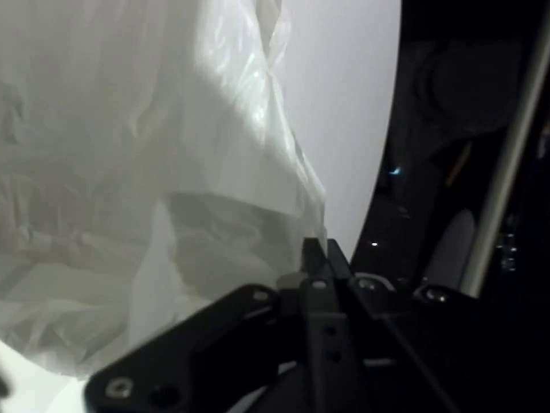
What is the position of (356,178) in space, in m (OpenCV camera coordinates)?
(0.138, -0.049, 0.736)

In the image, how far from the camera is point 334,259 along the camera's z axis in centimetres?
14.9

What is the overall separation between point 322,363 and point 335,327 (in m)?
0.014

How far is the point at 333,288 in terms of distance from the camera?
0.422 ft

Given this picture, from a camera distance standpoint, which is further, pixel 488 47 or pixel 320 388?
pixel 488 47

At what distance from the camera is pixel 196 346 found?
97 mm

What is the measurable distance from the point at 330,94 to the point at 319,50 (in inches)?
2.74

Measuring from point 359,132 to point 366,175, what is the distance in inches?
3.72

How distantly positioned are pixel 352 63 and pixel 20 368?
0.557 meters

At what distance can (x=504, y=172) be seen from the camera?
861 mm

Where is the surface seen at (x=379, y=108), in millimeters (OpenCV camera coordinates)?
(181, -171, 753)

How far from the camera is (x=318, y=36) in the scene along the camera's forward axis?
538 mm

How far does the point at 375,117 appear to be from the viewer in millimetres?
748

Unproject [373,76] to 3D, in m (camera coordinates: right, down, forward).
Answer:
(0.160, -0.214, 0.705)

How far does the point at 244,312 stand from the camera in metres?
0.111

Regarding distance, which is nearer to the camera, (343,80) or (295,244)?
(295,244)

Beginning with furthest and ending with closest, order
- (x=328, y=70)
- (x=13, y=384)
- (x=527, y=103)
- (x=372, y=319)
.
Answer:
(x=527, y=103) > (x=328, y=70) > (x=13, y=384) > (x=372, y=319)

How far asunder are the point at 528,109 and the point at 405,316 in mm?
935

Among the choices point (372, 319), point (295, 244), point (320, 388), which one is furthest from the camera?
point (295, 244)

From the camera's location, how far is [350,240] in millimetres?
779

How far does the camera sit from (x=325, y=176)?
0.641 meters

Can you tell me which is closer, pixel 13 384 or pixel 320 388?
pixel 320 388

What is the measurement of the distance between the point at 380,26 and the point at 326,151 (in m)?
0.226
